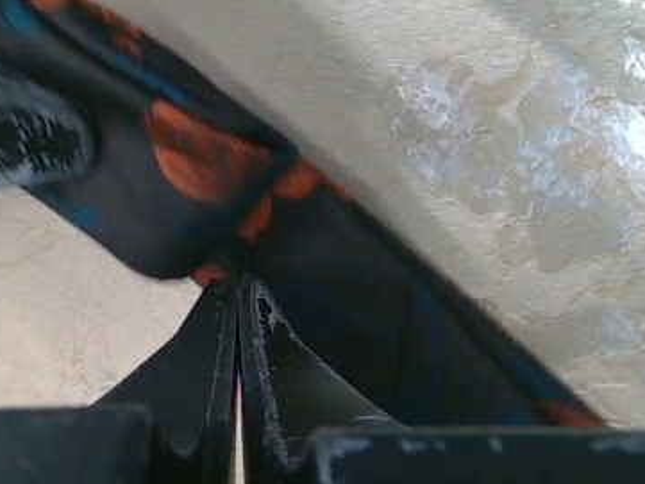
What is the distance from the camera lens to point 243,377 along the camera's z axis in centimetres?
9.3

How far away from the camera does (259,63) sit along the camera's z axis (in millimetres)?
169

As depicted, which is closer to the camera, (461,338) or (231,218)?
(231,218)

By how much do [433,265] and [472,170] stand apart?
24mm

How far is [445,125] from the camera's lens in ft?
0.52

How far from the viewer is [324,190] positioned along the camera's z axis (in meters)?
0.16

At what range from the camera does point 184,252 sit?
13.2cm

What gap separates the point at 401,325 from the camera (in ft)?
0.50

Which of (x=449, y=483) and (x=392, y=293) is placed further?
(x=392, y=293)

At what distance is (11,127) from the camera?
0.11 m

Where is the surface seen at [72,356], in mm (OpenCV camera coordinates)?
(-75, 34, 206)

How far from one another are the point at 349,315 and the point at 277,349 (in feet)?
0.17

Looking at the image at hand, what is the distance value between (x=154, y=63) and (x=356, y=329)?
7.0 cm

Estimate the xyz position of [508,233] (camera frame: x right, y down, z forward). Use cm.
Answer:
(4.0, -0.2, 16.0)

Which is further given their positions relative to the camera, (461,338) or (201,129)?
(461,338)

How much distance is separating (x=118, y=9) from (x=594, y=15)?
0.373 ft

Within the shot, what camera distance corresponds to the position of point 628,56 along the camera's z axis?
0.15 meters

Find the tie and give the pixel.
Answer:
(195,181)
